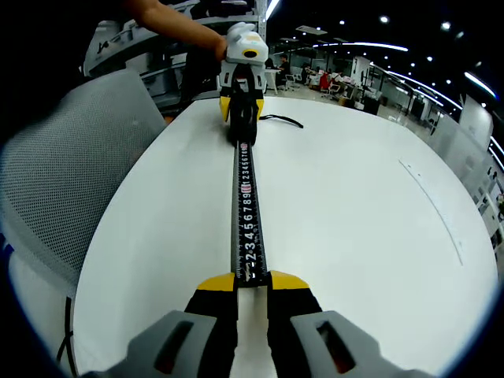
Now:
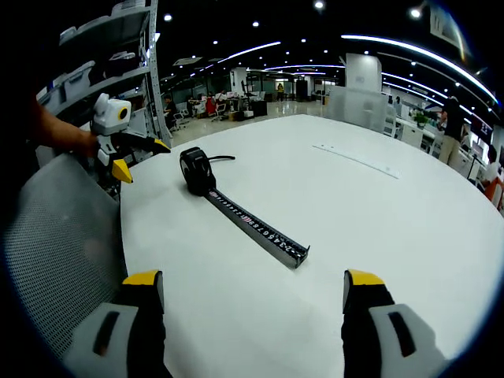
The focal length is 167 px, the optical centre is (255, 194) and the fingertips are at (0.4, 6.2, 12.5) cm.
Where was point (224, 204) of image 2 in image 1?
[241, 160]
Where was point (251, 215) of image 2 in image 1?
[255, 187]
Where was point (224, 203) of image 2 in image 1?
[243, 160]
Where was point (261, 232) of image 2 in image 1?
[243, 213]
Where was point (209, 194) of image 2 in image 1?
[240, 145]
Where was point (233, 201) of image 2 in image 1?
[253, 163]
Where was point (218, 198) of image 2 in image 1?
[244, 152]
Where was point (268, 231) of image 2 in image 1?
[252, 217]
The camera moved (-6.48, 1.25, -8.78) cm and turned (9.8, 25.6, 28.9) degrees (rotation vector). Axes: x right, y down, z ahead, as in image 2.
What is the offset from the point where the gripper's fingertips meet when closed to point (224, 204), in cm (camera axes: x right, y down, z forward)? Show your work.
Match in image 1: (241, 160)
Lens distortion: small
With the camera's turn undone = (241, 160) rotated by (-9.8, -25.6, -28.9) degrees = (151, 218)
Parallax in x = 151 - 224 = -73 px
Pixels from centre = 151 - 255 = -104 px
Depth = (focal length * move right - pixels from centre * move ahead) / parallax = (167 * (-6.48) - (-104) * (-8.78)) / (-73) = (-1082.16 - 913.12) / (-73) = -1995.28 / (-73) = 27.3 cm
Right of the camera = (x - centre x) * depth / focal length = (224 - 255) * 27.3 / 167 = -5.1 cm
Down from the camera = (y - centre y) * depth / focal length = (204 - 194) * 27.3 / 167 = 1.6 cm
Offset = (right, down, depth) - fingertips = (-5.1, 1.6, 27.3) - (0.4, 6.2, 12.5) = (-5.5, -4.6, 14.8) cm
Between the fingers? no
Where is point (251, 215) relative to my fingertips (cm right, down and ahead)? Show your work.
Match in image 1: (255, 187)
Lens distortion: small
With the camera's turn undone = (255, 187) rotated by (-9.8, -25.6, -28.9) degrees = (182, 237)
Parallax in x = 182 - 251 = -69 px
Pixels from centre = 182 - 255 = -73 px
Depth = (focal length * move right - pixels from centre * move ahead) / parallax = (167 * (-6.48) - (-73) * (-8.78)) / (-69) = (-1082.16 - 640.94) / (-69) = -1723.1 / (-69) = 25.0 cm
Right of the camera = (x - centre x) * depth / focal length = (251 - 255) * 25.0 / 167 = -0.6 cm
Down from the camera = (y - centre y) * depth / focal length = (215 - 194) * 25.0 / 167 = 3.1 cm
Offset = (right, down, depth) - fingertips = (-0.6, 3.1, 25.0) - (0.4, 6.2, 12.5) = (-1.0, -3.1, 12.5) cm
Between the fingers? no
